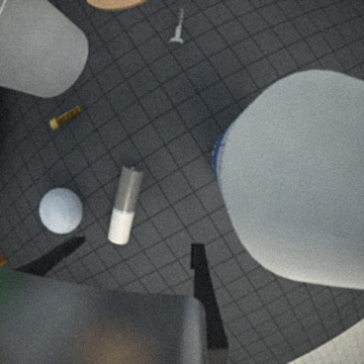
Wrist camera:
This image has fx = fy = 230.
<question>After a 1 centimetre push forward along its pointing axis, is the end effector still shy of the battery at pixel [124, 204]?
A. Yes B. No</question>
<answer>A. Yes</answer>
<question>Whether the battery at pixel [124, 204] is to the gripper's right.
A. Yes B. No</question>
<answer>B. No</answer>
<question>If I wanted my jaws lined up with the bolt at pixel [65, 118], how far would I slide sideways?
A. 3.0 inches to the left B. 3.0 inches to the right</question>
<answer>A. 3.0 inches to the left</answer>
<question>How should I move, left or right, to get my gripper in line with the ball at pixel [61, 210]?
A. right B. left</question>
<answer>B. left</answer>
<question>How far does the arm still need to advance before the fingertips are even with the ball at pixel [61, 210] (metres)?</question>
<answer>0.010 metres</answer>
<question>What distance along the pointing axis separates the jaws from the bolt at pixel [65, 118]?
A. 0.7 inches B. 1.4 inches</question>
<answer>B. 1.4 inches</answer>
